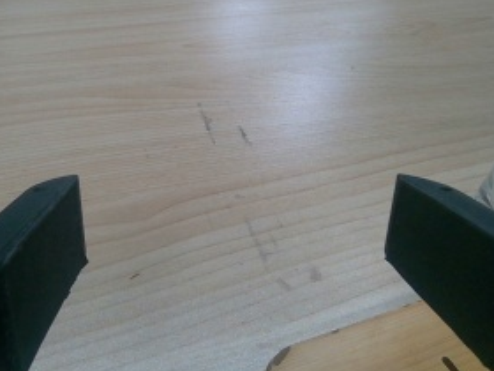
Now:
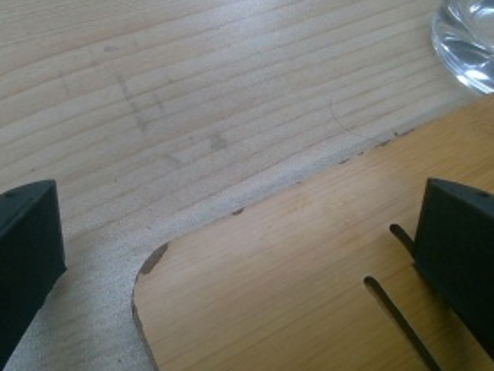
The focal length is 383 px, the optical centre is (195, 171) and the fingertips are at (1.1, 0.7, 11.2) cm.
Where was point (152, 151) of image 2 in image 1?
[270, 275]
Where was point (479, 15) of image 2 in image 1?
out of view
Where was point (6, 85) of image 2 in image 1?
[170, 215]
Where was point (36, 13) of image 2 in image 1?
[188, 164]
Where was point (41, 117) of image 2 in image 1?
[195, 241]
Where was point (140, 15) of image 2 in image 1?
[258, 173]
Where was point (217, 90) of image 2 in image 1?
[314, 236]
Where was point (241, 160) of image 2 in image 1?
[331, 290]
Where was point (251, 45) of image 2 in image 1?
[337, 204]
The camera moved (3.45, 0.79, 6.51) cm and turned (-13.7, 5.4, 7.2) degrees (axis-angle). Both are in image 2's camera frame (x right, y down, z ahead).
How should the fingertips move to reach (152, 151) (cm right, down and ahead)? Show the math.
In image 1: (270, 275)
Lens distortion: small
Without the rotation = (270, 275) rotated by (13.7, -5.4, -7.2) degrees = (237, 173)
Shift in x = 237 - 152 = 85 px
Pixels from centre = 237 - 195 = 42 px
Depth = (focal length * move right - pixels from centre * move ahead) / shift = (383 * 3.45 - 42 * 6.51) / 85 = (1321.35 - 273.42) / 85 = 1047.93 / 85 = 12.3 cm
Right of the camera = (x - centre x) * depth / focal length = (152 - 195) * 12.3 / 383 = -1.4 cm
Down from the camera = (y - centre y) * depth / focal length = (151 - 171) * 12.3 / 383 = -0.6 cm
From the fingertips = (right, down, depth) - fingertips = (-1.4, -0.6, 12.3) - (1.1, 0.7, 11.2) = (-2.5, -1.3, 1.1) cm
Between the fingers? no
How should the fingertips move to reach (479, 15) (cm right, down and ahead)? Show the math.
In image 1: out of view, so can't triangulate
Estimated depth ≈ 14.9 cm
Right of the camera ≈ 11.2 cm
Down from the camera ≈ -6.2 cm
From the fingertips = (right, down, depth) - fingertips = (11.2, -6.2, 14.9) - (1.1, 0.7, 11.2) = (10.1, -6.9, 3.7) cm
Between the fingers? no
